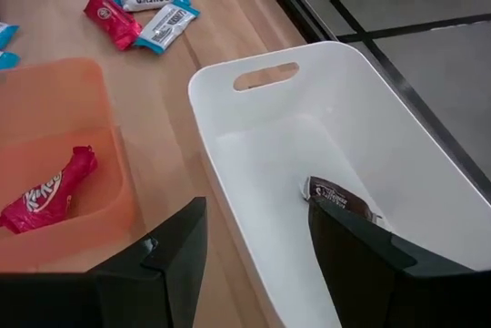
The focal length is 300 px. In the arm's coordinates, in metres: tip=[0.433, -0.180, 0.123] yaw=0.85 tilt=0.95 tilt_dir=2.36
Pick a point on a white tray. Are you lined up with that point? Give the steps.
White tray: at (404, 182)
Spot straight below the gripper: (247, 263)
Gap right in the image ≈ 0.118 m
Gap up in the image ≈ 0.064 m
Image right, in the arm's axes = (cos(yaw), sin(yaw)) = (cos(0.85), sin(0.85)) = (0.660, 0.751)
Image up, in the arm's axes = (-sin(yaw), cos(yaw)) = (-0.751, 0.660)
Move = gap right · image right + gap up · image up = 0.118 · (0.660, 0.751) + 0.064 · (-0.751, 0.660) = (0.030, 0.131) m
Goal = tip + move = (0.433, -0.180) + (0.030, 0.131) = (0.463, -0.049) m
Distance to move = √(0.030² + 0.131²) = 0.134 m
Lined up (within 0.02 m)? 0.134 ≥ 0.02, so no
